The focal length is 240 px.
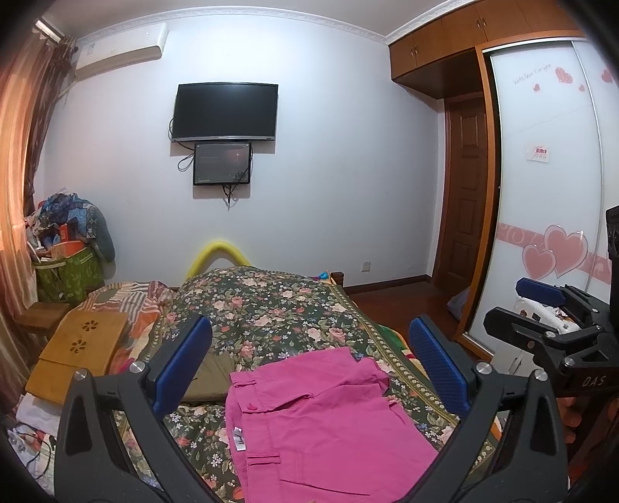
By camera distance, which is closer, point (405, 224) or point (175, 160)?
point (175, 160)

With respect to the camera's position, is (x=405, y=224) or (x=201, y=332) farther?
(x=405, y=224)

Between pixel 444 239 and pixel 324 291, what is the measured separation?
1.93 m

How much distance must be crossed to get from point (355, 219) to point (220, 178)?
1135mm

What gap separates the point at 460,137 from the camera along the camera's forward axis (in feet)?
5.97

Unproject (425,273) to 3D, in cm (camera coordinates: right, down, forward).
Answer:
(133.2, 26.0, 252.5)

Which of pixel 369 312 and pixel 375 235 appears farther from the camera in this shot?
pixel 375 235

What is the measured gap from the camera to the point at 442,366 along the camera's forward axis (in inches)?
3.11

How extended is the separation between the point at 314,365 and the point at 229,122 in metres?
1.52

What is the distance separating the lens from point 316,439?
0.915 feet

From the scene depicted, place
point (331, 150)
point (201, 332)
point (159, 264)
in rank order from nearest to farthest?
1. point (201, 332)
2. point (159, 264)
3. point (331, 150)

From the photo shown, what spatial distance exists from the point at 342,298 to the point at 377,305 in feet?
4.15

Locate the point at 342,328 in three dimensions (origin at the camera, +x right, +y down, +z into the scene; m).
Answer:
(0.093, 0.228, 0.672)

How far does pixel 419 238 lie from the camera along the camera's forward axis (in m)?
2.34

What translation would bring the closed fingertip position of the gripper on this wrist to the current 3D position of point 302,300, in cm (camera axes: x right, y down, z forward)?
(-2.7, 13.7, 68.3)

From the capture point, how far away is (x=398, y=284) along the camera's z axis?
7.848ft

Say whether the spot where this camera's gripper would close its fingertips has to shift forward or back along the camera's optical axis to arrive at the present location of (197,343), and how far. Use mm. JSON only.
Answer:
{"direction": "back", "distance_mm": 35}

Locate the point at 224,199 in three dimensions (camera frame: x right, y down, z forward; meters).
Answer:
(-0.607, -0.367, 1.575)

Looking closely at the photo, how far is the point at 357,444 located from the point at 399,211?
2128 mm

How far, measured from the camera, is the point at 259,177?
5.314 ft

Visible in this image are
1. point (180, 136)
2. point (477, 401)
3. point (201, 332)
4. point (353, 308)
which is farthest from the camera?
point (180, 136)

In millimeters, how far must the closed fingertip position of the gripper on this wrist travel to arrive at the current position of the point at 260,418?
318

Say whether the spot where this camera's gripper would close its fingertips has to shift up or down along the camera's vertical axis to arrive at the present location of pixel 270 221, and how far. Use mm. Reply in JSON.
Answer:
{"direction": "up", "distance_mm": 254}

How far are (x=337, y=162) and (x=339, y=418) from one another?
176.9cm

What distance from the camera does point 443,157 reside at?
209.1 cm

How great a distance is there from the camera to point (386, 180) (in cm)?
199.4

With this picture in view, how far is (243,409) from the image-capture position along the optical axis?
1.105ft
